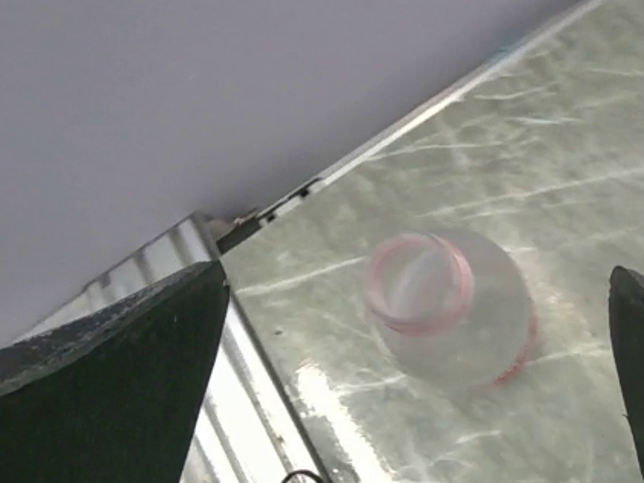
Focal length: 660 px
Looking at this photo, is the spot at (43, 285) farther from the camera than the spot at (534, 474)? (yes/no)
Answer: yes
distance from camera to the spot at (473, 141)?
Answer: Along the camera's viewing axis, the spot at (473, 141) is 43.0 centimeters out.
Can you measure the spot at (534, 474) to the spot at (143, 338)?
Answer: Measured in 3D, the distance from the spot at (534, 474) to the spot at (143, 338) is 32.2 centimeters.
